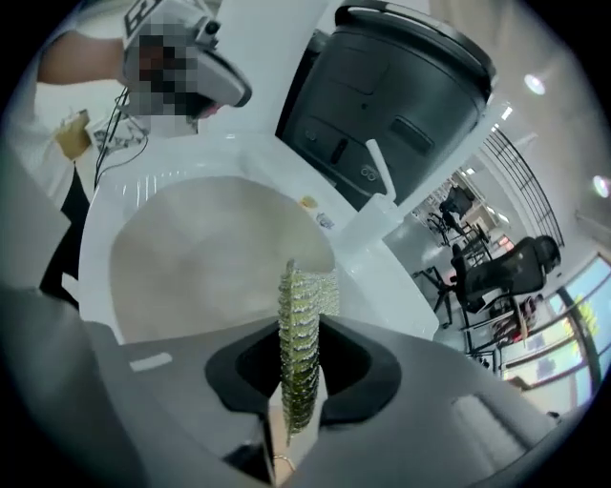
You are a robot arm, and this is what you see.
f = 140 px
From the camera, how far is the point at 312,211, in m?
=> approximately 0.276 m
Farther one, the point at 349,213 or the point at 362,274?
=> the point at 349,213
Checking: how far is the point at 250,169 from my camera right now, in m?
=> approximately 0.334 m
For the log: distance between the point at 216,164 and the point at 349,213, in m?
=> approximately 0.360 m
